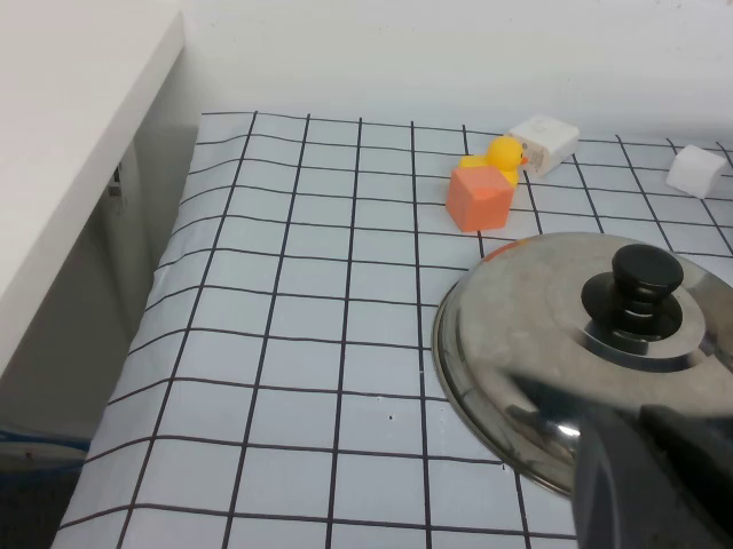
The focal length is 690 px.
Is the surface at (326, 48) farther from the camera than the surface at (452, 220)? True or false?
true
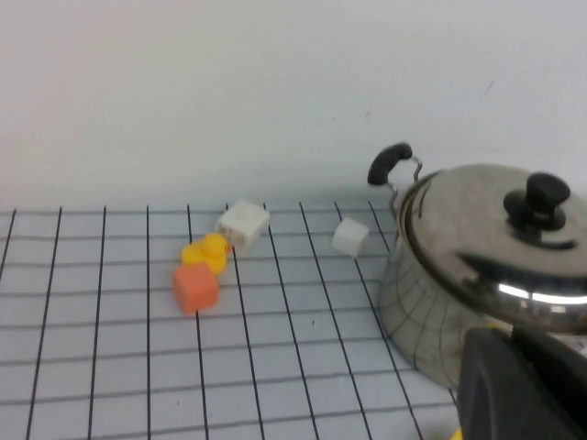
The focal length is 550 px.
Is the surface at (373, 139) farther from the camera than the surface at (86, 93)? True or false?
true
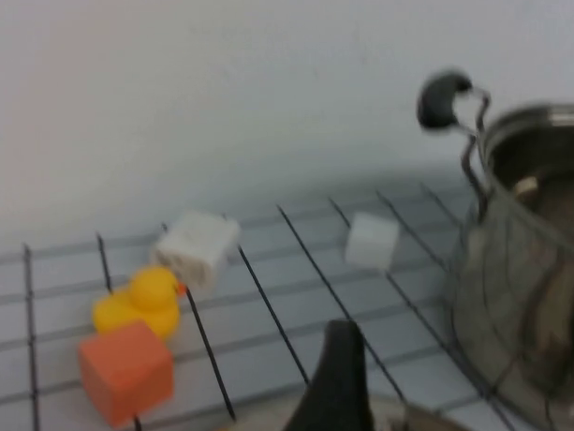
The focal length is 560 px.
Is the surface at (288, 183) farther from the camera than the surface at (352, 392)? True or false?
true
